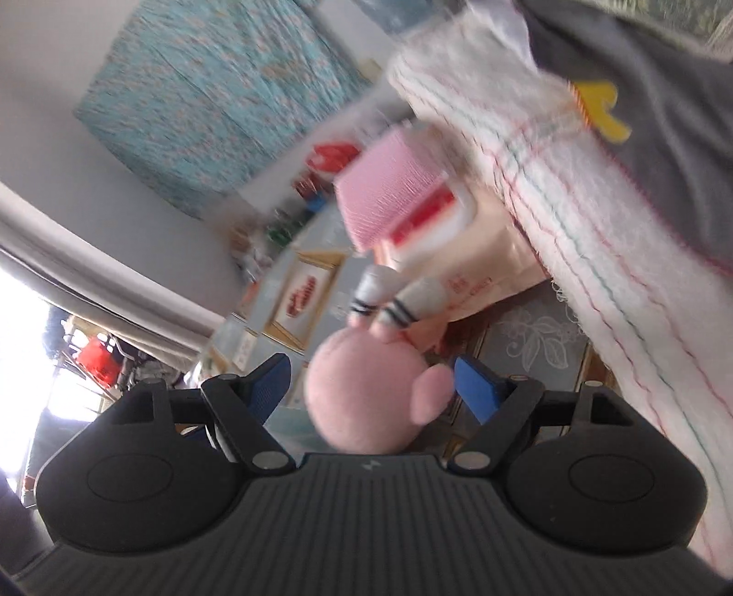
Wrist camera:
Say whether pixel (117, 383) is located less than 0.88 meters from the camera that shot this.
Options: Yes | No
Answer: No
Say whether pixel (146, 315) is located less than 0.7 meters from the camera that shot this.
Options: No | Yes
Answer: No
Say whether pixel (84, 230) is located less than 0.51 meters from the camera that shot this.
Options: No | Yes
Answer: No
